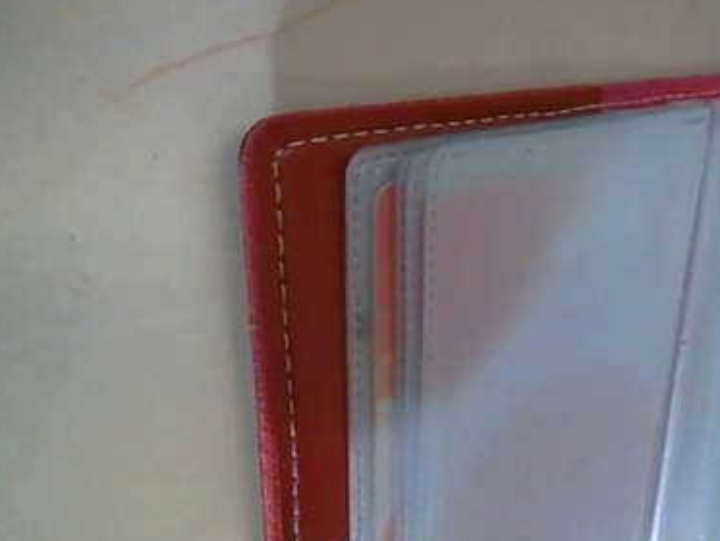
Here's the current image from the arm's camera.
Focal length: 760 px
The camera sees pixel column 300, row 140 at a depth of 8.4 cm.
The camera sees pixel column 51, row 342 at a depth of 7.9 cm.
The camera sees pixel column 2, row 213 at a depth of 7.4 cm.
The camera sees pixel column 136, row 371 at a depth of 8.5 cm.
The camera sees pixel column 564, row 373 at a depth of 11.6 cm.
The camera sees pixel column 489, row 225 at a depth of 9.9 cm.
